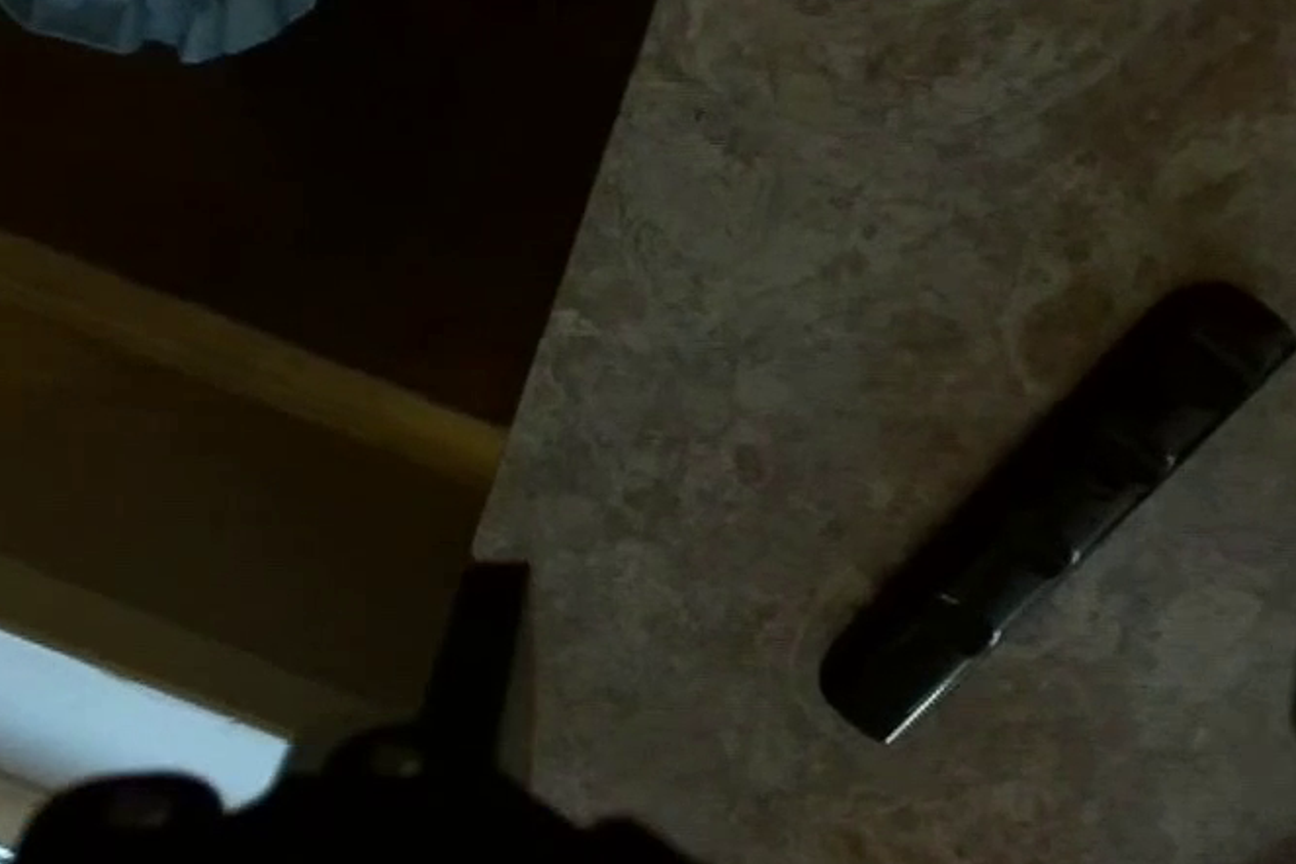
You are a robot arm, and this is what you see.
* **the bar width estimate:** 1.8 inches
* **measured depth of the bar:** 20.8 inches
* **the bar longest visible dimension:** 8.8 inches
